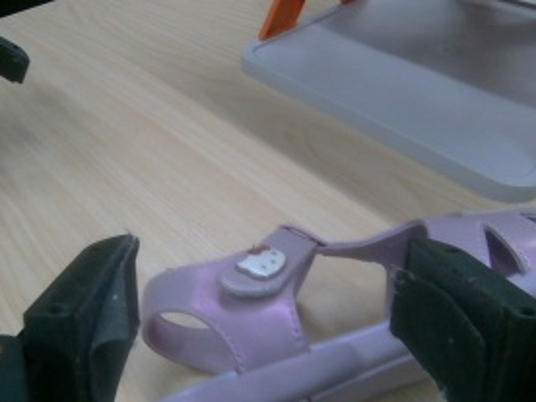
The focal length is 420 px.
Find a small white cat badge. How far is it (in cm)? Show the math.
Position in the image: (259, 265)
Edges: (243, 272), (285, 256)
Apparent span = √((285 - 243)² + (272 - 256)²) = 45 px
Real span ≈ 1.5 cm
Depth = focal length × real span / apparent span = 420 × 1.5 / 45 = 14.0 cm
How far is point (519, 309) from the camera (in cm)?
6.6
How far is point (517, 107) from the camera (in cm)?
27.9
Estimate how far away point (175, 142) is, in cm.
28.4
